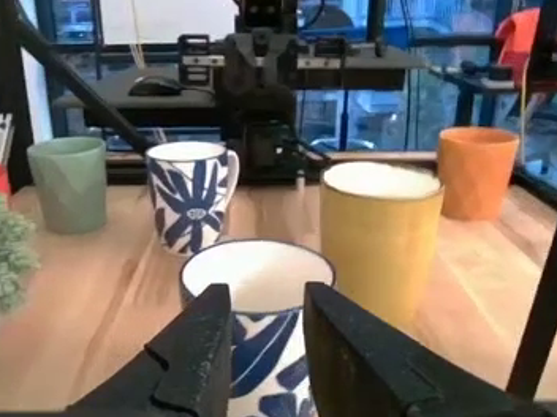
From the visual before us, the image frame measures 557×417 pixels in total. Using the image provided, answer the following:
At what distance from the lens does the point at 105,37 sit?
3.194 m

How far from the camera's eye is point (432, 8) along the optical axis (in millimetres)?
3630

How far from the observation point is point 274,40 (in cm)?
54.6

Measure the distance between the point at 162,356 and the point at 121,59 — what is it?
11.685 feet

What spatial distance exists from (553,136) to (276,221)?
354.0 centimetres

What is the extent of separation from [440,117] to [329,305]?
365.4cm

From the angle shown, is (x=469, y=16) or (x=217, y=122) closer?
(x=217, y=122)

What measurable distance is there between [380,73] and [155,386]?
1055mm

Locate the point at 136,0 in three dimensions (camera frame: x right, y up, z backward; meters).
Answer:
(-0.879, 1.285, -3.107)

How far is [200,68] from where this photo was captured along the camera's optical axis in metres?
0.572

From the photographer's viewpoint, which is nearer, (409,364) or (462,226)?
(409,364)

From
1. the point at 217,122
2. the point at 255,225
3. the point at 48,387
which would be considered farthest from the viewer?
the point at 217,122

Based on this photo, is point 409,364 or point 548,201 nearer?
point 409,364

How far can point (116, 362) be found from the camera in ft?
1.207

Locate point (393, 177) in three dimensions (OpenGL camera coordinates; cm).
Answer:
(9.4, 2.6, -44.4)

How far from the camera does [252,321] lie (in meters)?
0.242

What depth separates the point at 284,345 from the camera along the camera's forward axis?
0.821 ft

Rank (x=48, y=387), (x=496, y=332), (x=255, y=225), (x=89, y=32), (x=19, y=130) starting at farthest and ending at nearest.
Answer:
(x=89, y=32)
(x=19, y=130)
(x=255, y=225)
(x=496, y=332)
(x=48, y=387)

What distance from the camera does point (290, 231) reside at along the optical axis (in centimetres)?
60.6

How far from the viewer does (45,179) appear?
551 millimetres

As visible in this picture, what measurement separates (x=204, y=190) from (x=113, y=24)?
10.017ft

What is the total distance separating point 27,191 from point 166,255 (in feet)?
1.036

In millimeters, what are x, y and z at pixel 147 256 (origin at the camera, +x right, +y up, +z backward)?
(-139, -51, -531)
